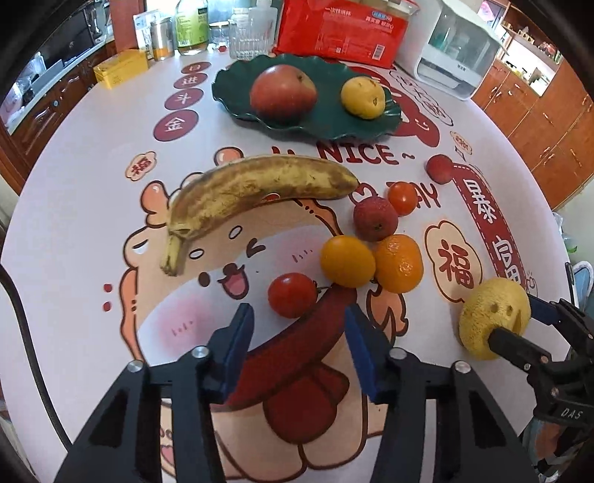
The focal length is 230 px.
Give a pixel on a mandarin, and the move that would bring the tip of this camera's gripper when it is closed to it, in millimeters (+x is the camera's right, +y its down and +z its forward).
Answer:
(399, 262), offset (65, -28, 1)

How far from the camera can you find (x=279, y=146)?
0.664 feet

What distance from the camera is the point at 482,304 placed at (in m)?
0.12

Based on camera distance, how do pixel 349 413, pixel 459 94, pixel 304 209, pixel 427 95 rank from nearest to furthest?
1. pixel 349 413
2. pixel 304 209
3. pixel 427 95
4. pixel 459 94

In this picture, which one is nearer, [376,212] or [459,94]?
[376,212]

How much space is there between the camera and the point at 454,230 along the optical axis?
0.639 feet

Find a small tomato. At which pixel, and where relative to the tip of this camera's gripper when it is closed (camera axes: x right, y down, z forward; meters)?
(293, 295), offset (-0.001, -0.011, -0.005)

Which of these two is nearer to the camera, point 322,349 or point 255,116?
point 322,349

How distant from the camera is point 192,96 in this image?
9.10 inches

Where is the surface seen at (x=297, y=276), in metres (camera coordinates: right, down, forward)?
(0.001, 0.014, 0.130)

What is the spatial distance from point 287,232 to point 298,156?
5.6 centimetres

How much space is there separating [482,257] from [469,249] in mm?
24

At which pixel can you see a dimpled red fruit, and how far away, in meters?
(375, 219), 0.150 meters

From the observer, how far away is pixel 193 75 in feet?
0.86

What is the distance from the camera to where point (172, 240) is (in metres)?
0.13

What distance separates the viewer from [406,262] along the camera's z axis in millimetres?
132

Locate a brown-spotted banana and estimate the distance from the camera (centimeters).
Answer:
[256,185], 14.5 centimeters

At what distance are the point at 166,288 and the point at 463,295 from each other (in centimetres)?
24.4

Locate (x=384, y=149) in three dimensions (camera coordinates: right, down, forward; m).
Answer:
(0.100, -0.115, 0.226)

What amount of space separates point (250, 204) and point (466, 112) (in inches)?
24.68

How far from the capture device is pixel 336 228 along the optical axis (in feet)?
0.57

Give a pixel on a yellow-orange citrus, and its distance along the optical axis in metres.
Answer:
(347, 261), 0.135 metres
